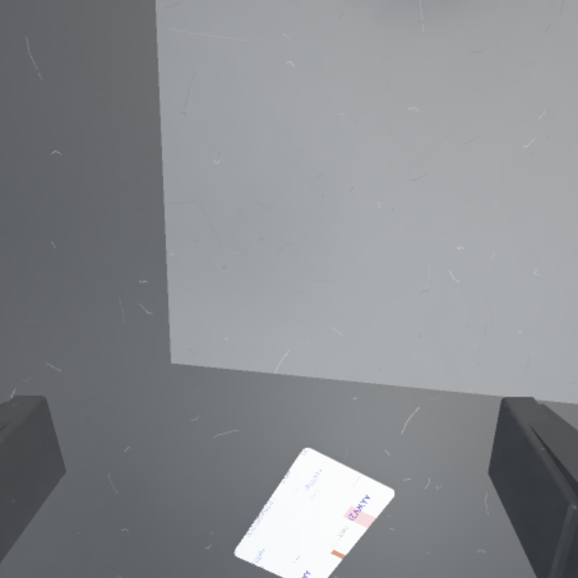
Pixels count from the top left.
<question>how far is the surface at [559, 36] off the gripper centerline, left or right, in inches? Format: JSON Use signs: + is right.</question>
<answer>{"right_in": 3.6}</answer>
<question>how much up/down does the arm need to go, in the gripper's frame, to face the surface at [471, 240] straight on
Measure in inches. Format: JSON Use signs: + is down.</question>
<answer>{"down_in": -0.7}</answer>
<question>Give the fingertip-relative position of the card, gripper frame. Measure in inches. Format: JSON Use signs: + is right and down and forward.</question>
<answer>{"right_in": 0.2, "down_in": 5.3, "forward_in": 4.4}</answer>
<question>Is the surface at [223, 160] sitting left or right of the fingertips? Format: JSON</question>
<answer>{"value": "left"}</answer>
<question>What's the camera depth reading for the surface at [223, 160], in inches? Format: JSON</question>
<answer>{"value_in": 7.6}</answer>
